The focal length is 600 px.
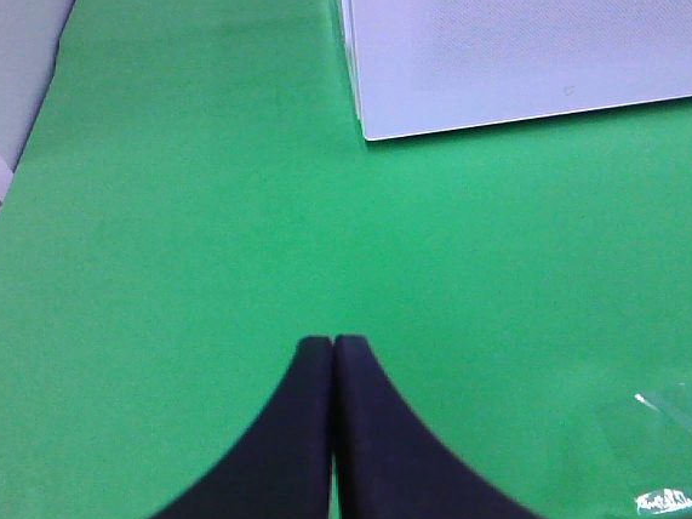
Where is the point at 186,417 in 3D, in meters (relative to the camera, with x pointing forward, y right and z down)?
(0.391, -0.103, 0.101)

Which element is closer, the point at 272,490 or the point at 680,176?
the point at 272,490

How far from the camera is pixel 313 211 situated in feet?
1.621

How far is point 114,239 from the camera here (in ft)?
1.632

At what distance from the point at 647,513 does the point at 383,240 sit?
240 mm

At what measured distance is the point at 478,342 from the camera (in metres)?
0.404

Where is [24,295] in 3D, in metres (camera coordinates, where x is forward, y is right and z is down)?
(0.469, -0.251, 0.028)

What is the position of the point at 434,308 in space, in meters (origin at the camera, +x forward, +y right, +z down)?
(0.423, 0.062, 0.034)

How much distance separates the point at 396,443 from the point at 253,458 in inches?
0.74

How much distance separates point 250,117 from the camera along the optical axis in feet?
1.914

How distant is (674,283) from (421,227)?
0.177 meters

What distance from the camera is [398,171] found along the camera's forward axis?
20.21 inches

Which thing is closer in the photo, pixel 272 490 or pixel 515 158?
pixel 272 490

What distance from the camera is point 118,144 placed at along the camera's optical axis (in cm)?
57.6

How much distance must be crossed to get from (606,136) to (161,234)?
385mm

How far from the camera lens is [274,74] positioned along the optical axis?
0.624 metres

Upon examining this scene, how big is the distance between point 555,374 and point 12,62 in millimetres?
587

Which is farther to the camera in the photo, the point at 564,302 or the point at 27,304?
the point at 27,304

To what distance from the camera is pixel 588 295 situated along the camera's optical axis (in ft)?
1.370

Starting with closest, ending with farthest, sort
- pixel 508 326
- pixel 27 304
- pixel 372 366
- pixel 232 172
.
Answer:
pixel 372 366, pixel 508 326, pixel 27 304, pixel 232 172

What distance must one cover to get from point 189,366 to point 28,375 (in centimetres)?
11.5

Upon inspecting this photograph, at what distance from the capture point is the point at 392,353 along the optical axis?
0.405 meters

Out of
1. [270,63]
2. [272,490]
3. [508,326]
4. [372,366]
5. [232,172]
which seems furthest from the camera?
[270,63]
